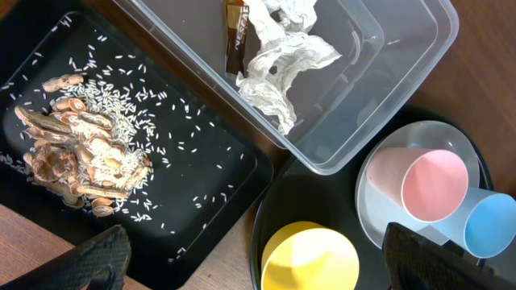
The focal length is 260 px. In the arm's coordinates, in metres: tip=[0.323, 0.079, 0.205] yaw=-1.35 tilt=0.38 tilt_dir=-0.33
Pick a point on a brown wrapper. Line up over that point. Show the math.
Brown wrapper: at (234, 47)
Where the gripper would land: (220, 150)
Offset right in the image: about 0.012 m
Offset up in the image: about 0.106 m
Image right, in the arm's axes = (cos(yaw), sin(yaw)) = (cos(-1.35), sin(-1.35)) = (0.219, -0.976)
Image up, in the arm's axes = (-sin(yaw), cos(yaw)) = (0.976, 0.219)
Move = offset right * image right + offset up * image up = 0.012 * (0.219, -0.976) + 0.106 * (0.976, 0.219) = (0.106, 0.012) m
New position = tip + move = (0.323, 0.079) + (0.106, 0.012) = (0.429, 0.091) m
Length of the move = sqrt(0.106^2 + 0.012^2) = 0.107 m
Already lined up (within 0.02 m)? 0.107 >= 0.02, so no
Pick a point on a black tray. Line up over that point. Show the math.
Black tray: at (305, 192)
Where the gripper would land: (220, 150)
Offset right in the image: about 0.106 m
Offset up in the image: about -0.057 m
Image right, in the arm's axes = (cos(yaw), sin(yaw)) = (cos(-1.35), sin(-1.35)) = (0.219, -0.976)
Image up, in the arm's axes = (-sin(yaw), cos(yaw)) = (0.976, 0.219)
Move = offset right * image right + offset up * image up = 0.106 * (0.219, -0.976) + (-0.057) * (0.976, 0.219) = (-0.032, -0.116) m
New position = tip + move = (0.323, 0.079) + (-0.032, -0.116) = (0.291, -0.037) m
Length of the move = sqrt((-0.032)^2 + (-0.116)^2) = 0.120 m
Already lined up (within 0.02 m)? 0.120 >= 0.02, so no
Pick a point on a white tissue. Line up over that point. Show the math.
White tissue: at (296, 51)
Where the gripper would land: (220, 150)
Offset right in the image: about 0.083 m
Offset up in the image: about 0.111 m
Image right, in the arm's axes = (cos(yaw), sin(yaw)) = (cos(-1.35), sin(-1.35)) = (0.219, -0.976)
Image up, in the arm's axes = (-sin(yaw), cos(yaw)) = (0.976, 0.219)
Move = offset right * image right + offset up * image up = 0.083 * (0.219, -0.976) + 0.111 * (0.976, 0.219) = (0.127, -0.057) m
New position = tip + move = (0.323, 0.079) + (0.127, -0.057) = (0.450, 0.022) m
Length of the move = sqrt(0.127^2 + (-0.057)^2) = 0.139 m
Already lined up (within 0.02 m)? 0.139 >= 0.02, so no
